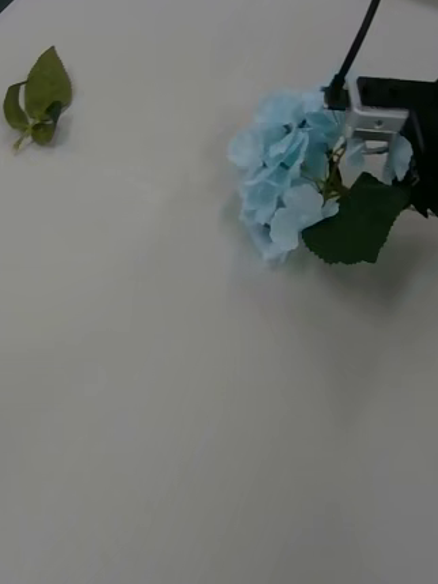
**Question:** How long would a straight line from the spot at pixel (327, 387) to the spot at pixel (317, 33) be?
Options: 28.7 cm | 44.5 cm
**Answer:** 44.5 cm

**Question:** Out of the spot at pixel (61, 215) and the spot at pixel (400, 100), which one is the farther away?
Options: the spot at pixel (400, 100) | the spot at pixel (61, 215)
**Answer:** the spot at pixel (61, 215)

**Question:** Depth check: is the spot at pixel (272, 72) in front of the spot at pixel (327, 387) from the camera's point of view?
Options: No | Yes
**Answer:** No

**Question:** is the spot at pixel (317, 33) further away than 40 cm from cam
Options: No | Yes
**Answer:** Yes

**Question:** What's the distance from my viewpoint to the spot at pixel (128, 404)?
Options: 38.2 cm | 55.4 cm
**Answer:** 38.2 cm

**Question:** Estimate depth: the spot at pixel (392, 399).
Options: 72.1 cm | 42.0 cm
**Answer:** 42.0 cm

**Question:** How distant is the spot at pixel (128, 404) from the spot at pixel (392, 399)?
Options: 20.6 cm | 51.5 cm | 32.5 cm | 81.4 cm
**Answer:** 20.6 cm

